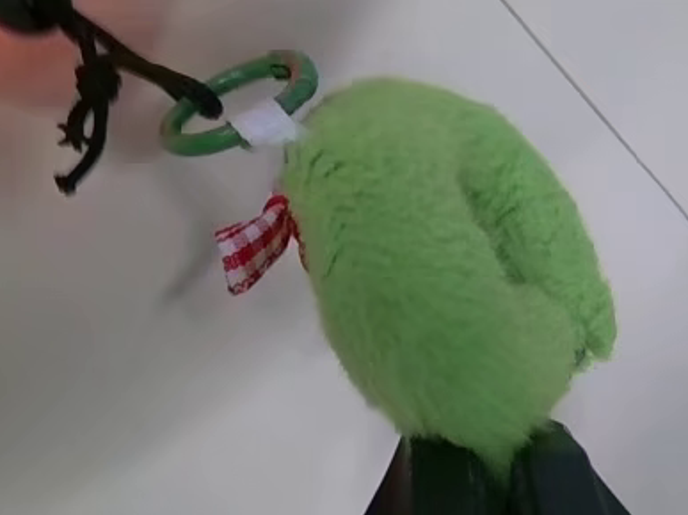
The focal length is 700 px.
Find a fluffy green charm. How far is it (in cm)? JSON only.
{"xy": [463, 290], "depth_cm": 8.2}
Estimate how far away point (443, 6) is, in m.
0.254
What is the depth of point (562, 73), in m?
0.273
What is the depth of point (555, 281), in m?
0.100
